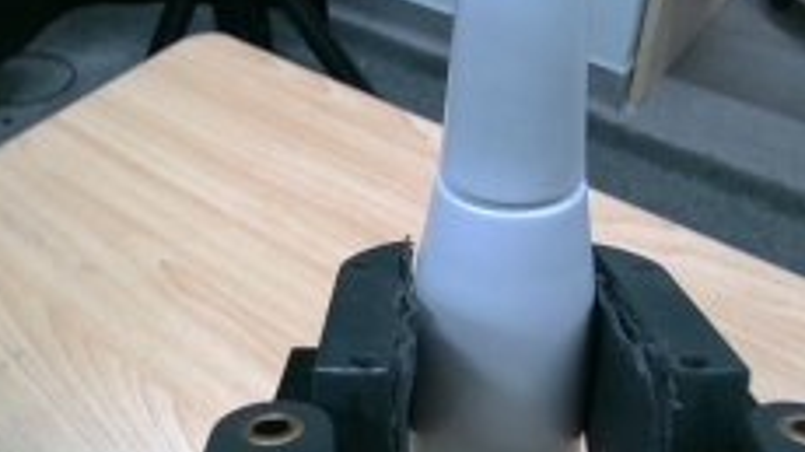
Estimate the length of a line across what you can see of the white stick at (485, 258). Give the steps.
Physical span ~ 1.9 cm
Opposite edges: (421, 257), (589, 261)
Apparent span = sqrt((589 - 421)**2 + (261 - 257)**2) = 168 px
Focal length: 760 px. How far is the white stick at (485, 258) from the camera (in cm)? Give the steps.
Distance = focal length * physical span / apparent span = 760 * 1.9 / 168 = 8.6 cm
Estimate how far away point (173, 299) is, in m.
0.384
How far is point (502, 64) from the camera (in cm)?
7.7
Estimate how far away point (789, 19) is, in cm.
169.0
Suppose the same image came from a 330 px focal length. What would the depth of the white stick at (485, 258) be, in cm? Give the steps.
Distance = focal length * physical span / apparent span = 330 * 1.9 / 168 = 3.7 cm
